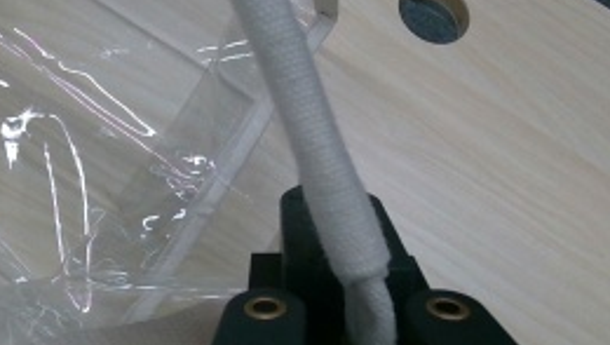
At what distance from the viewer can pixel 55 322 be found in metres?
0.243

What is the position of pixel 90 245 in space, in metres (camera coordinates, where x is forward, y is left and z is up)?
(0.259, 0.112, -0.038)

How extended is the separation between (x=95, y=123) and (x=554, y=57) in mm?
300

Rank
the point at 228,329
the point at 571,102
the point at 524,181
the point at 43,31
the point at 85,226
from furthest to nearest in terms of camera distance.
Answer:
the point at 571,102
the point at 524,181
the point at 43,31
the point at 85,226
the point at 228,329

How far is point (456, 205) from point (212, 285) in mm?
150

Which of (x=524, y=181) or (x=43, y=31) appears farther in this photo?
(x=524, y=181)

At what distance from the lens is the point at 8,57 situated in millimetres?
281

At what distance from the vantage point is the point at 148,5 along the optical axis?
31.0 centimetres

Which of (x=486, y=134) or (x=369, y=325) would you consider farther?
(x=486, y=134)

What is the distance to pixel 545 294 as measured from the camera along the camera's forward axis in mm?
298

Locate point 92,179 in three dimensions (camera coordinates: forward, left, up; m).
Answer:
(0.270, 0.115, -0.004)

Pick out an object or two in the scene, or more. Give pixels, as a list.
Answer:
- white rope handle (315, 132)

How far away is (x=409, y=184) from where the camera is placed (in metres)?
0.305

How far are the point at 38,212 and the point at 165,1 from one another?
0.147 meters

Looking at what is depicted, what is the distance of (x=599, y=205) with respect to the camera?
32.4cm

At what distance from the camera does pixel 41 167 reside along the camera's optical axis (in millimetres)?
267

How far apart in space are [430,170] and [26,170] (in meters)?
0.228

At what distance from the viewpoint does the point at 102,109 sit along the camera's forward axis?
0.283 meters
